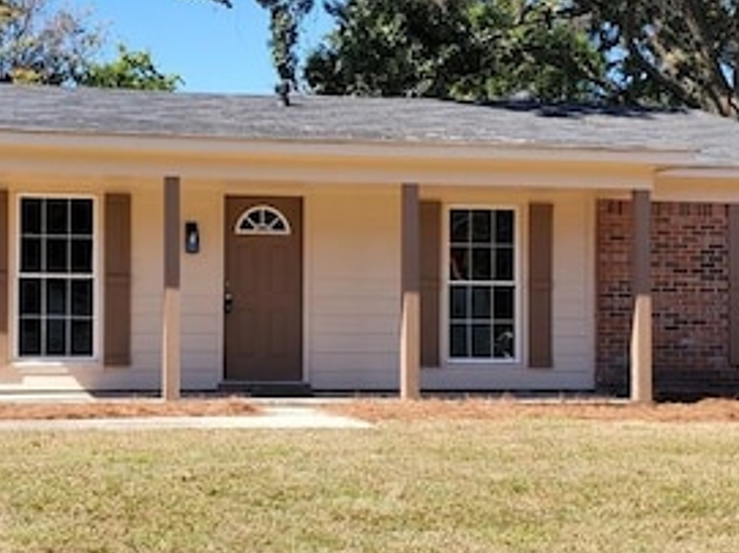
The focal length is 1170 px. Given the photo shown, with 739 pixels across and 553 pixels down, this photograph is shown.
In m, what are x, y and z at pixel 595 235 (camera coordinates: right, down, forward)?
(2.65, -0.48, 14.27)

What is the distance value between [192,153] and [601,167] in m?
4.45

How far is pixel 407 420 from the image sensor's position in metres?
10.5

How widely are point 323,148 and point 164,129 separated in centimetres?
164

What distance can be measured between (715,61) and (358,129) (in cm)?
1107

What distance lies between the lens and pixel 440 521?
20.6 ft

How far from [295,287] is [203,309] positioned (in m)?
1.14

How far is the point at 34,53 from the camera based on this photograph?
93.7 ft

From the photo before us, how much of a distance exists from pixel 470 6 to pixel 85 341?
1331 cm

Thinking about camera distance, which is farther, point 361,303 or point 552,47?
point 552,47

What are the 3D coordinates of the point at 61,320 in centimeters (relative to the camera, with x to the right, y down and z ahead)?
(-342, 48, 1274)

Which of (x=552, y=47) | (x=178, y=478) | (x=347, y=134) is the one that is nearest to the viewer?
(x=178, y=478)

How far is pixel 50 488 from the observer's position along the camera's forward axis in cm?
647

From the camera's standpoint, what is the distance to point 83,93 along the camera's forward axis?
578 inches

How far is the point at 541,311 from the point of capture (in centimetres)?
1410

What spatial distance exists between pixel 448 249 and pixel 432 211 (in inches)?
19.7

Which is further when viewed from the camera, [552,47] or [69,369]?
[552,47]

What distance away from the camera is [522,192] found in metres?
14.0

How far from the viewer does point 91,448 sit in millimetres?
7956

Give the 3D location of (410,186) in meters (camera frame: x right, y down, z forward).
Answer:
(0.42, -0.96, 12.61)

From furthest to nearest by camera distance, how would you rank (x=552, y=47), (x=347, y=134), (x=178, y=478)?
1. (x=552, y=47)
2. (x=347, y=134)
3. (x=178, y=478)

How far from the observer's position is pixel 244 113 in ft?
45.6

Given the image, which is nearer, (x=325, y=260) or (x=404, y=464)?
(x=404, y=464)
